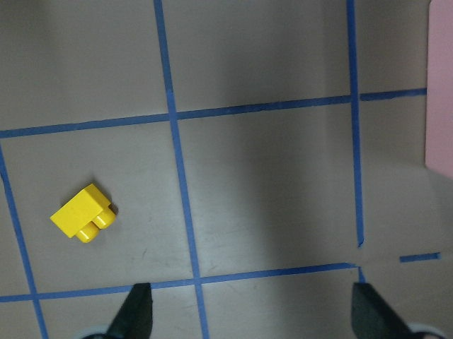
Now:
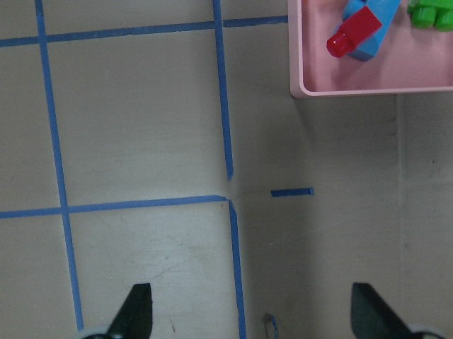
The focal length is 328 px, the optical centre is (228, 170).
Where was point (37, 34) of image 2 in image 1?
[167, 111]
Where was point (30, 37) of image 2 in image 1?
[160, 114]
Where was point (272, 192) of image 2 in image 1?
[401, 258]
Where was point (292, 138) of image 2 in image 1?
[424, 206]
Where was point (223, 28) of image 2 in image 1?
[359, 101]
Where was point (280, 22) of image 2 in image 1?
[419, 94]
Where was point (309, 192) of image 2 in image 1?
[436, 257]
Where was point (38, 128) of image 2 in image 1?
[169, 204]
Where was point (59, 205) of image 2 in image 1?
[192, 277]
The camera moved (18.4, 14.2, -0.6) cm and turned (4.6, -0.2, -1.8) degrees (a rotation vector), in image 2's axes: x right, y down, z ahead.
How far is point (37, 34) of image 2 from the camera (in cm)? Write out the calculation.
Match in image 1: (167, 111)
Lens distortion: small
Without the rotation = (167, 111) rotated by (-4.6, 0.2, 1.8) degrees = (170, 136)
Disparity in x = 170 - 37 = 133 px
Pixels from centre = 170 - 228 = -58 px
Depth = (focal length * move right - pixels from centre * move ahead) / disparity = (328 * 18.4 - (-58) * (-0.6)) / 133 = (6035.2 - 34.8) / 133 = 6000.4 / 133 = 45.1 cm
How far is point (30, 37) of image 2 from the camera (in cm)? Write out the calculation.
Match in image 1: (160, 114)
Lens distortion: small
Without the rotation = (160, 114) rotated by (-4.6, 0.2, 1.8) degrees = (163, 139)
Disparity in x = 163 - 30 = 133 px
Pixels from centre = 163 - 228 = -65 px
Depth = (focal length * move right - pixels from centre * move ahead) / disparity = (328 * 18.4 - (-65) * (-0.6)) / 133 = (6035.2 - 39) / 133 = 5996.2 / 133 = 45.1 cm
